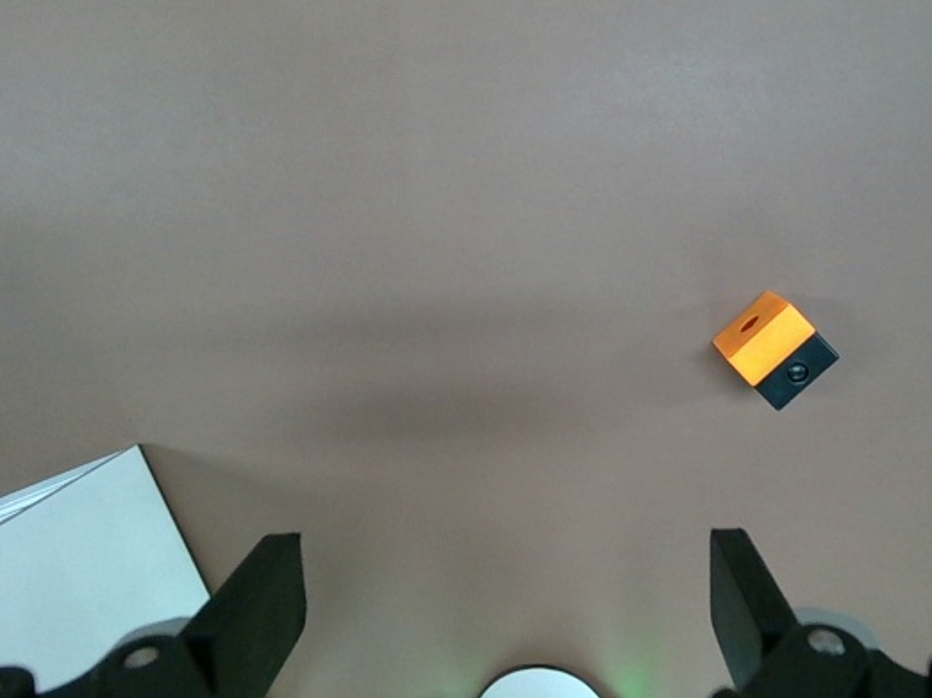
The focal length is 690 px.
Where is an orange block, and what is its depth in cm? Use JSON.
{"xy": [772, 329], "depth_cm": 58.5}
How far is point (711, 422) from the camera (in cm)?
67.2
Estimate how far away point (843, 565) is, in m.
0.691
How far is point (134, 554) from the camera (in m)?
0.636
